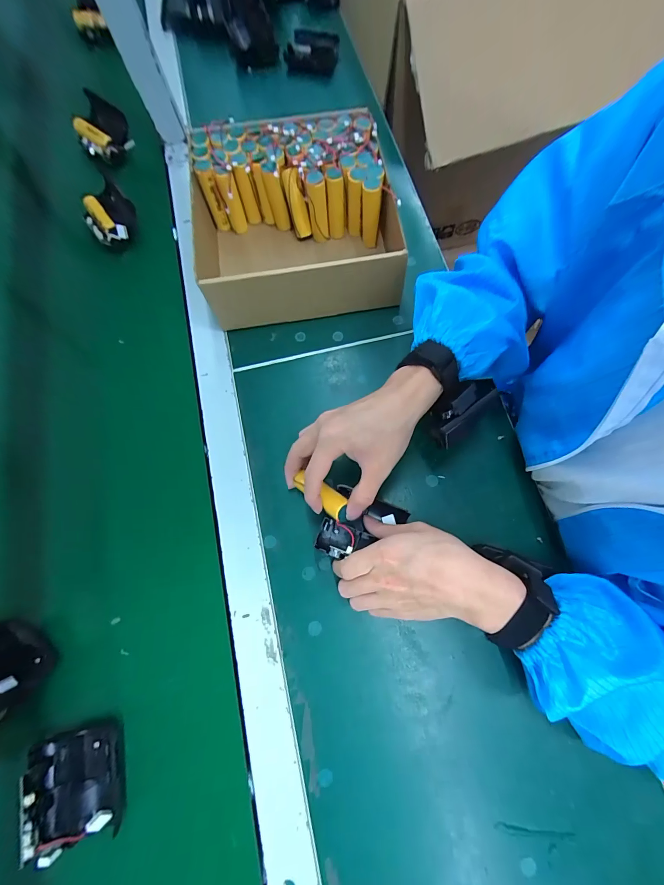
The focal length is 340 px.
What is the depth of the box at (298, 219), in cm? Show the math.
Opposite edges: (298, 115), (298, 320)
Physical size ≈ 25.3 cm
Size in pixels = 320 − 115 = 205 px
Depth = focal length × physical size / size in pixels = 340 × 25.3 / 205 = 42.0 cm
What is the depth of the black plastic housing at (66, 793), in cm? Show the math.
Opposite edges: (118, 719), (22, 867)
Physical size ≈ 14.5 cm
Size in pixels = √((118 − 22)² + (867 − 719)²) = 176 px
Depth = focal length × physical size / size in pixels = 340 × 14.5 / 176 = 28.0 cm
